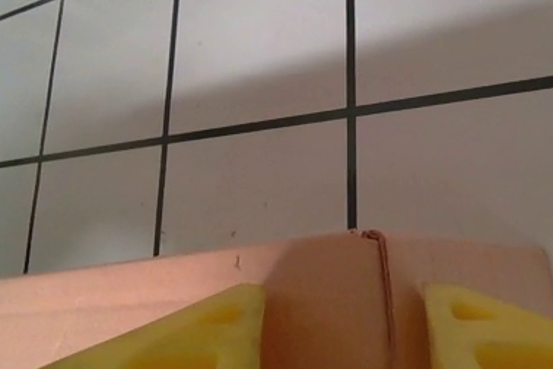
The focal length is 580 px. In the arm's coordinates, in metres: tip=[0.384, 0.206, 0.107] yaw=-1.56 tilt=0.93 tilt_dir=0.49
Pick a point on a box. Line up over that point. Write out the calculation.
Box: at (343, 339)
Going straight down, the gripper lands at: (345, 317)
Gap right in the image ≈ 0.004 m
Gap up in the image ≈ -0.003 m
Image right, in the arm's axes = (cos(yaw), sin(yaw)) = (cos(-1.56), sin(-1.56)) = (0.011, -1.000)
Image up, in the arm's axes = (-sin(yaw), cos(yaw)) = (1.000, 0.011)
Move = gap right · image right + gap up · image up = 0.004 · (0.011, -1.000) + (-0.003) · (1.000, 0.011) = (-0.003, -0.004) m
New position = tip + move = (0.384, 0.206) + (-0.003, -0.004) = (0.381, 0.202) m
Length of the move = √((-0.003)² + (-0.004)²) = 0.005 m
Already lined up (within 0.02 m)? 0.005 < 0.02, so yes
